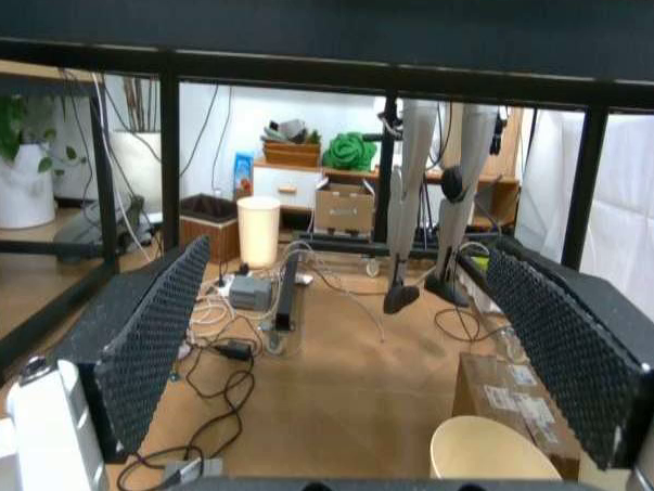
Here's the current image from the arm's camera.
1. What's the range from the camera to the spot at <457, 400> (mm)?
around 1034 mm
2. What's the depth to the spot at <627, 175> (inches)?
around 59.7 in
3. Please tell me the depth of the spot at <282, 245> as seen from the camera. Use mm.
around 2106 mm
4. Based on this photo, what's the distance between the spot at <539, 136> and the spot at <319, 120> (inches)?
around 54.7 in
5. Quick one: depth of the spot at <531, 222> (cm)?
around 211.2 cm
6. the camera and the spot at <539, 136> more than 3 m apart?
nope
